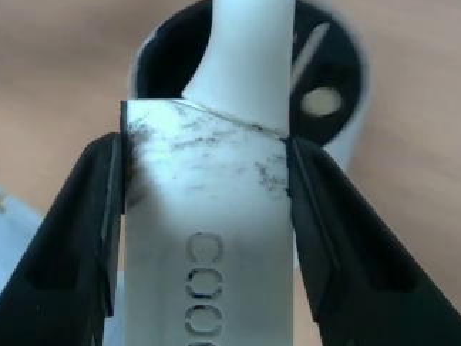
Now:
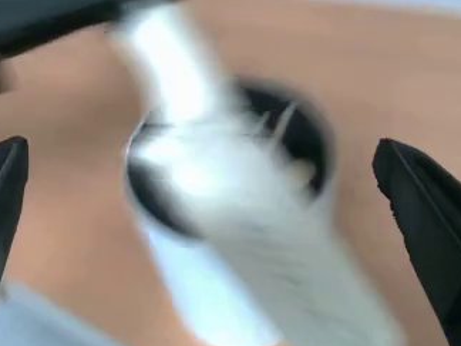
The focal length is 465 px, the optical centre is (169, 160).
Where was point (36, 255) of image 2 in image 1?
[34, 167]
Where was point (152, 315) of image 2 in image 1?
hidden
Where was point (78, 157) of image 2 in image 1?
[85, 68]
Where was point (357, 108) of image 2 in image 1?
[390, 42]
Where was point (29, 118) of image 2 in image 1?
[34, 23]
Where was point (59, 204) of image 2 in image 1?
[61, 116]
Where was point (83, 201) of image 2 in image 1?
[86, 115]
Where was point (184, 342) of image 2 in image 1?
hidden
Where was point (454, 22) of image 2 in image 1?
out of view
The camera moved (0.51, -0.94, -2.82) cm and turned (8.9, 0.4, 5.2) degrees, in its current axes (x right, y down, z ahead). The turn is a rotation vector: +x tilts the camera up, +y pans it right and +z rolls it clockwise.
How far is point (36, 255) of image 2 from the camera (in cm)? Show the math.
In image 1: (34, 167)
Lens distortion: small
Corrected for the turn = (34, 167) rotated by (-8.9, -0.4, -5.2) degrees = (33, 253)
Shift in x = 33 - 36 = -3 px, too small to triangulate
Depth ≈ 54.1 cm
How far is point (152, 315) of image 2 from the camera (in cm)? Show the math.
In image 1: hidden, so can't triangulate
Depth ≈ 46.1 cm
